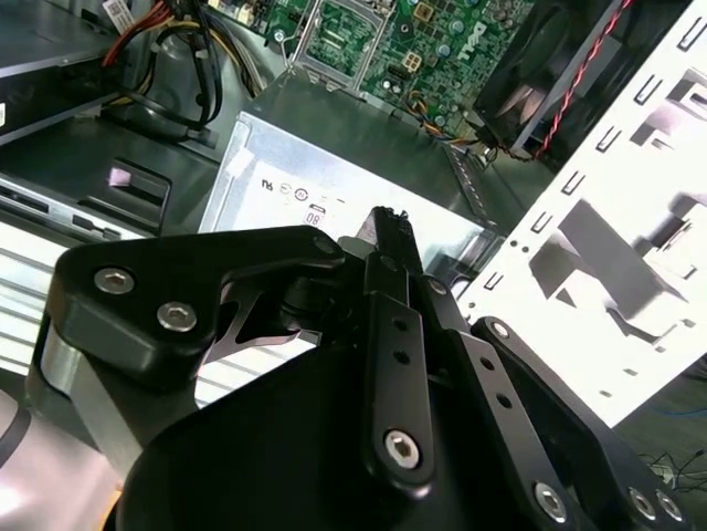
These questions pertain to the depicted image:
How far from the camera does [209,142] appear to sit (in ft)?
1.169

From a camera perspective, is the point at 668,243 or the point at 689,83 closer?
the point at 689,83

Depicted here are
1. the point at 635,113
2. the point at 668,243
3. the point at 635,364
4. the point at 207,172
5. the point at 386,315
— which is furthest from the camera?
the point at 635,364

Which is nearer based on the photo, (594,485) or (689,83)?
(594,485)

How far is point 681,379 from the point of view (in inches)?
64.27

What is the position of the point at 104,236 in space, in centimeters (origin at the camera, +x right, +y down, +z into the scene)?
(-12.7, -1.4, 22.2)

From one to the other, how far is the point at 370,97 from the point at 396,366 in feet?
0.953

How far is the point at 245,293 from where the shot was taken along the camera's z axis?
99 mm

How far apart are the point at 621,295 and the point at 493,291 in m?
0.119

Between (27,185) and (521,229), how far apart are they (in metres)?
0.241

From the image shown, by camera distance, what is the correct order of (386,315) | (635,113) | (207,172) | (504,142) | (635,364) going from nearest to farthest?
1. (386,315)
2. (635,113)
3. (504,142)
4. (207,172)
5. (635,364)

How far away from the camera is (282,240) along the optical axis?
0.110 meters

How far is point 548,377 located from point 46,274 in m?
0.250

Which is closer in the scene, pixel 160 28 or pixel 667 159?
pixel 160 28

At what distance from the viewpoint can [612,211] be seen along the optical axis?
379 mm

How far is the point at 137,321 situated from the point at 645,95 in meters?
0.198

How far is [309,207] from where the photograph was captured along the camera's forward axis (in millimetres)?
220

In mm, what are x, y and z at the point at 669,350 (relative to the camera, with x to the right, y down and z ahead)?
(345, 94, 469)

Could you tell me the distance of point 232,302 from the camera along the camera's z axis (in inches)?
3.81

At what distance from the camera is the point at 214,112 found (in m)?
0.339

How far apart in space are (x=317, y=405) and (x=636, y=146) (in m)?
0.380

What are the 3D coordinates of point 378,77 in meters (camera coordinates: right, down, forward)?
(0.019, -0.135, 0.318)

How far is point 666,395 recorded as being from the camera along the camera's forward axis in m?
1.678
